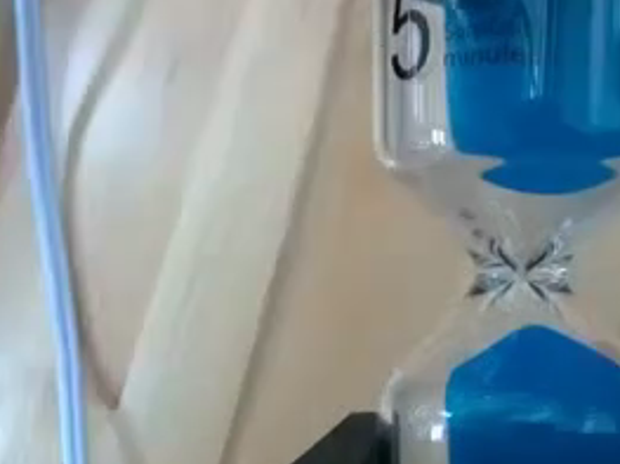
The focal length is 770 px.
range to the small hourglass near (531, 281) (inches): 3.5
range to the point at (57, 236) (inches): 10.0
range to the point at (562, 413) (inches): 3.1
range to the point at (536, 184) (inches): 3.3
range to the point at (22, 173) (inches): 10.4
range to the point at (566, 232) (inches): 3.5
